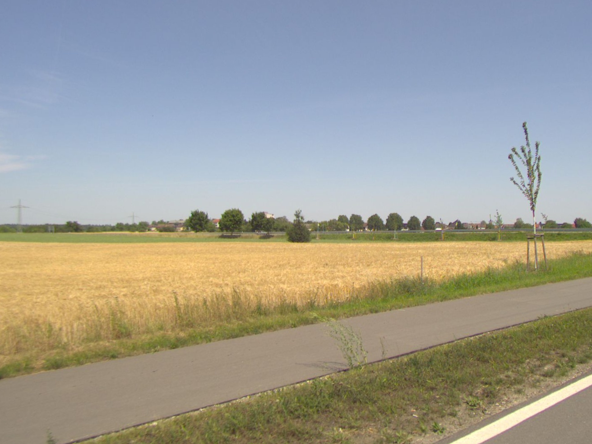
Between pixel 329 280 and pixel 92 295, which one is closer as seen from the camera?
pixel 92 295

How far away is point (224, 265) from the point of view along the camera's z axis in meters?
23.0

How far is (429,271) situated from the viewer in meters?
14.9

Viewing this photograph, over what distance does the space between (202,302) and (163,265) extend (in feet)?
49.4

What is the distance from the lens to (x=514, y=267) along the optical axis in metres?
19.7

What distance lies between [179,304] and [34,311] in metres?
2.74

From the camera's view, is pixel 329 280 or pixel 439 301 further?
pixel 329 280

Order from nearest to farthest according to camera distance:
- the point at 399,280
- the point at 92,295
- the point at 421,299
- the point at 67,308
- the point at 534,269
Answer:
the point at 67,308 < the point at 92,295 < the point at 421,299 < the point at 399,280 < the point at 534,269

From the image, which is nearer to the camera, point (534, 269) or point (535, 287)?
point (535, 287)

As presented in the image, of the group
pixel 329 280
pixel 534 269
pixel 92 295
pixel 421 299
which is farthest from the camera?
pixel 534 269

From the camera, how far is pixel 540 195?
1896 cm

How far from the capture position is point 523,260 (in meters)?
20.1

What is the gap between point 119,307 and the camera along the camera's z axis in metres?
9.63

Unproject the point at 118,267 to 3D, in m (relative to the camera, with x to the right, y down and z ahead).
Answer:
(-9.06, 2.26, 23.85)

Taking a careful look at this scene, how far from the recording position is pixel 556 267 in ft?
57.8

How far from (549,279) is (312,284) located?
8.94 meters

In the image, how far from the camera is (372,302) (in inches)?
474

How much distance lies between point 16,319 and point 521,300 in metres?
11.5

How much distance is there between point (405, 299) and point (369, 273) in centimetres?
377

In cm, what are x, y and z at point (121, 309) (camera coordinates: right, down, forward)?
(-356, 173, 950)

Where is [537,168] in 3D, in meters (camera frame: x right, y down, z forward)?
(10.74, -2.27, 19.11)

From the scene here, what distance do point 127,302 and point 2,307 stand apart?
2.38 m

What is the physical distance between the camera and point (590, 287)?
13.5 meters
